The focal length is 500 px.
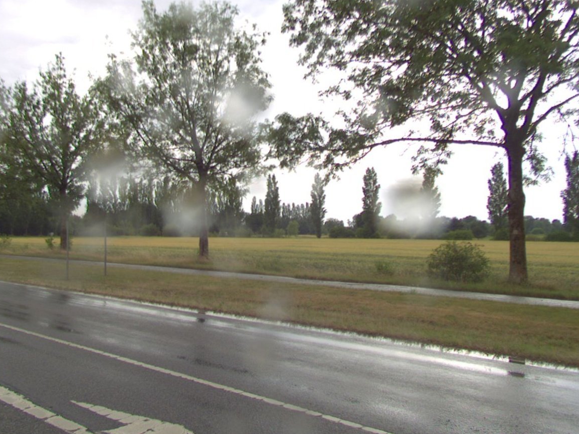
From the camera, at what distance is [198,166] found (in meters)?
23.0

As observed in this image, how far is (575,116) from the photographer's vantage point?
57.9ft

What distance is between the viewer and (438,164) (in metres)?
19.7

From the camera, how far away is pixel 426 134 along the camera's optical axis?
746 inches

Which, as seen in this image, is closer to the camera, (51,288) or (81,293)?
(81,293)

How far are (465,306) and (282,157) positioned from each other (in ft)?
25.8

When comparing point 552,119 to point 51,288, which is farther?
point 552,119

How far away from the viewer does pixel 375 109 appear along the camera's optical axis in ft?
57.2

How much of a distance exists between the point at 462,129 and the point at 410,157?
3.78 meters

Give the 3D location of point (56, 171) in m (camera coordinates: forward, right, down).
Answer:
(30.93, -15.11, -2.91)

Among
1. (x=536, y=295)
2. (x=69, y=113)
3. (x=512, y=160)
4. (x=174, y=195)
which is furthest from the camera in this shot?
(x=69, y=113)

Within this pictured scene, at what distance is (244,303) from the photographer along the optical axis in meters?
11.6

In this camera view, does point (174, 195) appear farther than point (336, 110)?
Yes

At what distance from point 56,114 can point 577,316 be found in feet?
98.2

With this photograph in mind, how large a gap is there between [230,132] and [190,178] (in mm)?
3186

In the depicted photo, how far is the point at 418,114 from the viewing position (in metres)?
16.5

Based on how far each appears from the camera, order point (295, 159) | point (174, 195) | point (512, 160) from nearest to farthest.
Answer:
point (512, 160) < point (295, 159) < point (174, 195)

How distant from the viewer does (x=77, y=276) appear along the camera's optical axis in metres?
17.5

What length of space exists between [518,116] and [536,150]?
161 inches

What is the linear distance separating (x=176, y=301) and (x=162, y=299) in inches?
23.0

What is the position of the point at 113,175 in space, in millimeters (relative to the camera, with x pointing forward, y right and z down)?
(22033, -8017, -1849)

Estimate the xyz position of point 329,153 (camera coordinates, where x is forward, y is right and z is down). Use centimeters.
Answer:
(1952, 150, -235)

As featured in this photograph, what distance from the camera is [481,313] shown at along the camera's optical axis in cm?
1021
